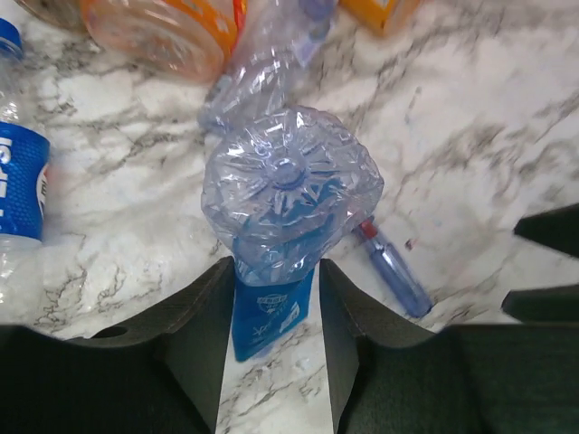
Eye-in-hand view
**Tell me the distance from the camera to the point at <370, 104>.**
~33.8 centimetres

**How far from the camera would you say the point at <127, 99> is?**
~29.4 centimetres

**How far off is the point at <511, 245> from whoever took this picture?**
~34.3 centimetres

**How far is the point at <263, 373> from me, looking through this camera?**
~28.0 centimetres

